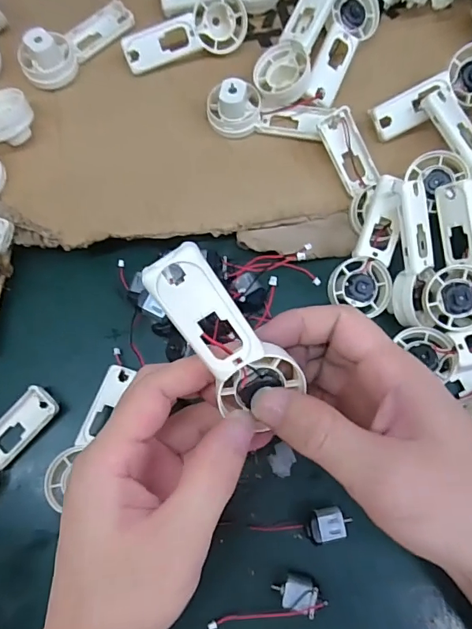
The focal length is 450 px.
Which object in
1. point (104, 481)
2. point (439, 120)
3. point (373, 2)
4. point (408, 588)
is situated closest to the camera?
point (104, 481)

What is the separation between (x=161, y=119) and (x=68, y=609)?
308mm

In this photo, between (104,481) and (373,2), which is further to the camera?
(373,2)

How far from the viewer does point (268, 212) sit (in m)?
0.323

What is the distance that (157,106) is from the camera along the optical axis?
34.4 cm

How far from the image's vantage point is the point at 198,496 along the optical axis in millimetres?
177

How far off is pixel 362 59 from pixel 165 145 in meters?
0.170

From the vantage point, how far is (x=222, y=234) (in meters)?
0.323

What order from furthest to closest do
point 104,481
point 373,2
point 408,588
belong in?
point 373,2
point 408,588
point 104,481

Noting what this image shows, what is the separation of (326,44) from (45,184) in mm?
226

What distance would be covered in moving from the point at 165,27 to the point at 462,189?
23.8 centimetres

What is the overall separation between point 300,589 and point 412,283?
7.75 inches

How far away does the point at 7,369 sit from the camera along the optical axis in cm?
32.0

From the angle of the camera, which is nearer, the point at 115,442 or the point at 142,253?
the point at 115,442

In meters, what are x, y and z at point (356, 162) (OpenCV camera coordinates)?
(0.086, -0.107, 0.321)

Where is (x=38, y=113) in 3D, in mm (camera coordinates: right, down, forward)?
(-147, -149, 344)

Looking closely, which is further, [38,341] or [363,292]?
[38,341]

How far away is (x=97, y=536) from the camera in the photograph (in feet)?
0.568

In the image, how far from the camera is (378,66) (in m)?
0.354

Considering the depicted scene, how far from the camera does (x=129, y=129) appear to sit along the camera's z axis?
1.114 feet

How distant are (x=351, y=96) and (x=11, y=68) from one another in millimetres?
261

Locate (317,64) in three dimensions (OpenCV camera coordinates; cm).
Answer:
(5.8, -17.9, 32.8)

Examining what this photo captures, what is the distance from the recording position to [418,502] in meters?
0.165
